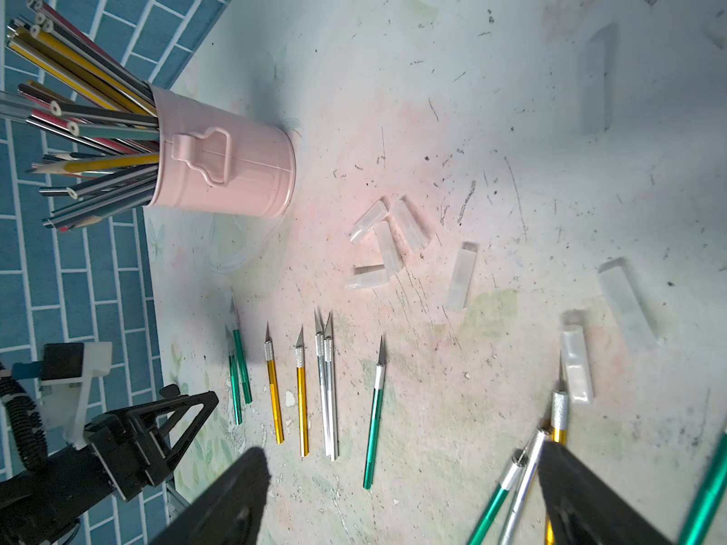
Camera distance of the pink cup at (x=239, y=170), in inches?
Approximately 11.6in.
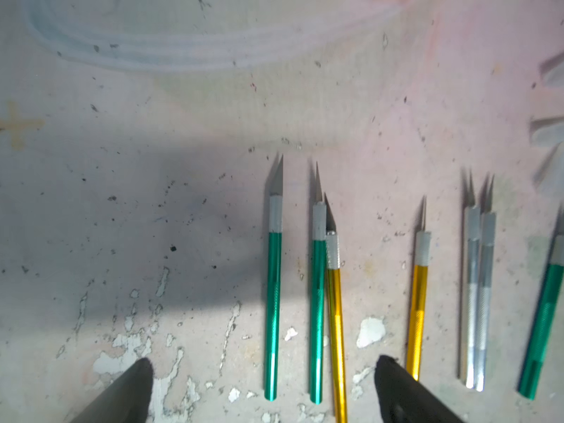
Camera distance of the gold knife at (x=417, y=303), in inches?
Approximately 6.2in.
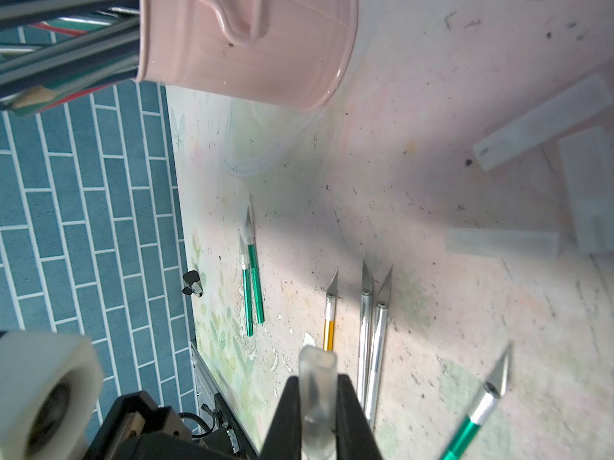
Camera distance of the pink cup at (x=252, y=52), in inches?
Approximately 5.5in.
